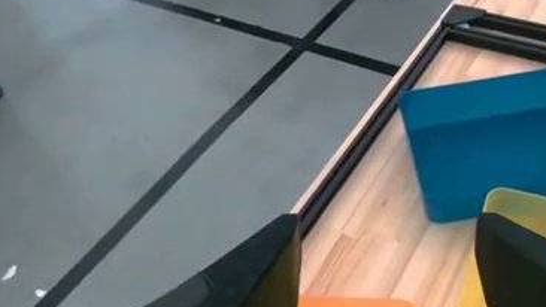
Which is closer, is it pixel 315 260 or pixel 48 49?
pixel 315 260

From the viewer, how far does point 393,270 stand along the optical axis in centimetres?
55.6

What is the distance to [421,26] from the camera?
2.28 meters

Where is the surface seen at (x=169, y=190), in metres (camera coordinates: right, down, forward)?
(-0.386, 0.140, 1.931)

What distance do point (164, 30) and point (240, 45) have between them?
50.3 cm

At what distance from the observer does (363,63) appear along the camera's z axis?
7.158 ft

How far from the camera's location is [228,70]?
236.9 cm

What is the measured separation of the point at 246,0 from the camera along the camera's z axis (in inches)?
109.51

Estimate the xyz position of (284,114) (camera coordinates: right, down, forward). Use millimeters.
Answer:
(55, -168, 2077)

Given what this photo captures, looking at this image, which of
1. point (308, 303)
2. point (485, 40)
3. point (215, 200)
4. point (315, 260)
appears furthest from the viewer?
point (215, 200)

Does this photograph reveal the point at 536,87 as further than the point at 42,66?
No

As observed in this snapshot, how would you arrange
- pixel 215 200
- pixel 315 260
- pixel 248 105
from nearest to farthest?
pixel 315 260
pixel 215 200
pixel 248 105

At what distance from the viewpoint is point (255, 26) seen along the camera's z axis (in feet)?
8.47

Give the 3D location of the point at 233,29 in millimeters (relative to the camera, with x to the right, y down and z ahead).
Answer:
(-197, -655, 2604)

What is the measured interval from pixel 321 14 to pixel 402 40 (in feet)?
1.65

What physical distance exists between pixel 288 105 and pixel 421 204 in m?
1.53

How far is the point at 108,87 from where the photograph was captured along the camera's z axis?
2.49 meters

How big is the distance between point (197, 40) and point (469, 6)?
1954mm

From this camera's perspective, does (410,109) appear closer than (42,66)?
Yes

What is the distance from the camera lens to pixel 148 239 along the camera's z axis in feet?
5.89

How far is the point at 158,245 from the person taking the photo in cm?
176.4

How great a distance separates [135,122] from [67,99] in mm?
458

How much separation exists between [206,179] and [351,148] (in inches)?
51.21
